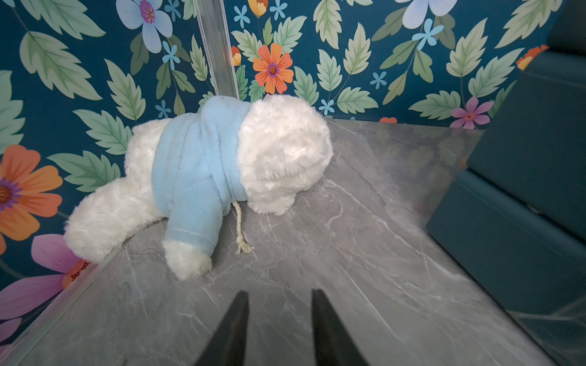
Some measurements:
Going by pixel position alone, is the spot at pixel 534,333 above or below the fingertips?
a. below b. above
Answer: a. below
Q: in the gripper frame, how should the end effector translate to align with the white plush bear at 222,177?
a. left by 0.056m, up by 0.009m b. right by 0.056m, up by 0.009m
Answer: a. left by 0.056m, up by 0.009m
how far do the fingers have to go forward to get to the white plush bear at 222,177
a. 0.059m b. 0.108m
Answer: b. 0.108m
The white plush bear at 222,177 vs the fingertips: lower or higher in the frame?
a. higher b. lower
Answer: a. higher
